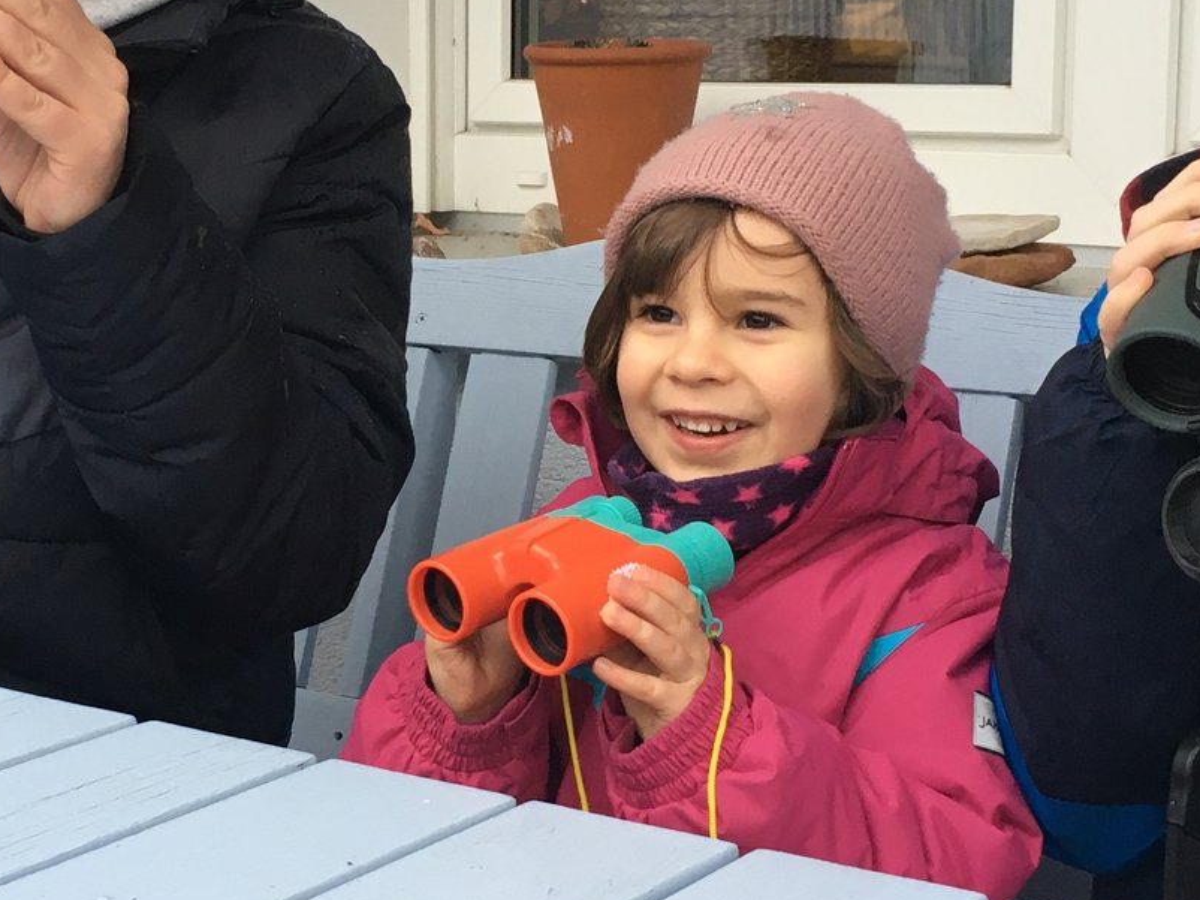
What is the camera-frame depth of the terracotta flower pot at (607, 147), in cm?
232.0
